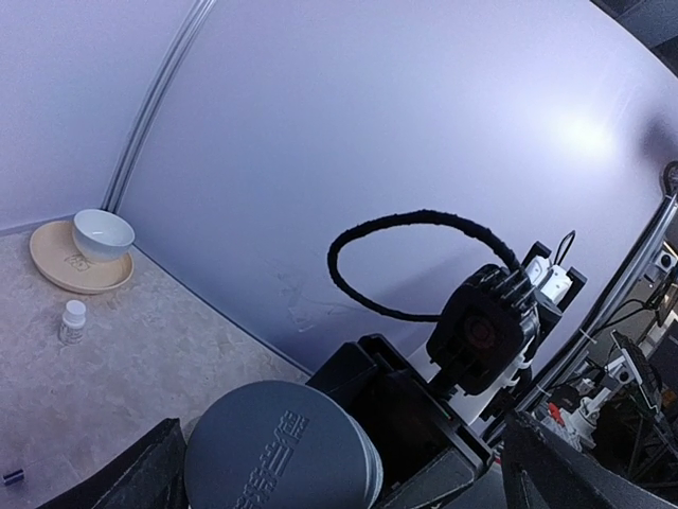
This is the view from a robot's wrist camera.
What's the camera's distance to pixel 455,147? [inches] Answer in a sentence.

I'd estimate 24.7 inches.

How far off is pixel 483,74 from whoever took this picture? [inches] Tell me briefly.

23.0 inches, roughly.

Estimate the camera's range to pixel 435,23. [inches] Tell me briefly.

Around 22.8 inches.

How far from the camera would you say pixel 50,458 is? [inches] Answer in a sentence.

It's roughly 10.6 inches from the lens.

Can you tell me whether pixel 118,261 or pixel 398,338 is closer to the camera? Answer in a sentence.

Pixel 118,261 is the nearer one.

